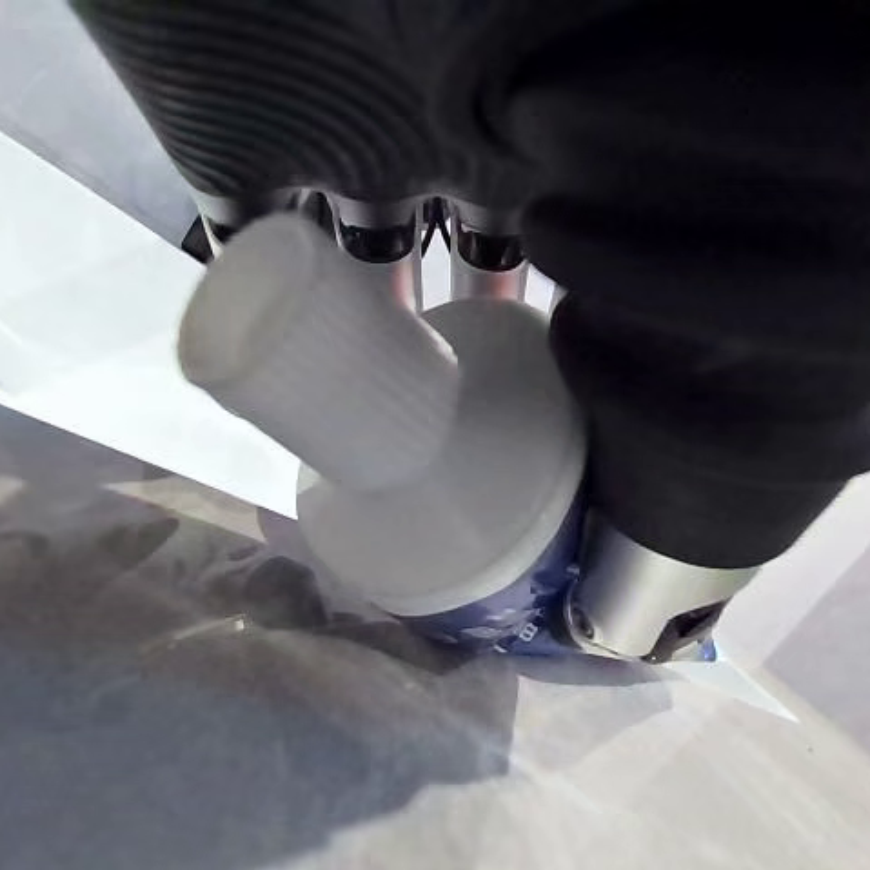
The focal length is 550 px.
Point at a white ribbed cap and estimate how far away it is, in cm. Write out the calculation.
Pixel: (295, 344)
Opposite edges: (207, 270), (442, 443)
Apparent size = sqrt((442 - 207)^2 + (443 - 270)^2) = 292 px
Actual size ≈ 3.6 cm
Depth = focal length * actual size / apparent size = 550 * 3.6 / 292 = 6.8 cm
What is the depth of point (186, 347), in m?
0.108
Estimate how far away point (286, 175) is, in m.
0.064
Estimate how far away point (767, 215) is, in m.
0.038
